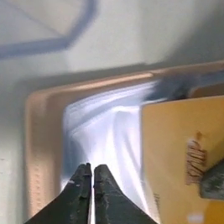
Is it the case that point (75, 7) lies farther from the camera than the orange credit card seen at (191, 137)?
no
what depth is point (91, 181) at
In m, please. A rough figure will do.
0.13 metres
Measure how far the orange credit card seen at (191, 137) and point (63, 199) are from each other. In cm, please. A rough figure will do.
9 centimetres
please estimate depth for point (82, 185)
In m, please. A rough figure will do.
0.12 metres
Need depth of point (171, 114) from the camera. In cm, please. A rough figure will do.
17 centimetres
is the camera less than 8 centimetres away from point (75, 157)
no
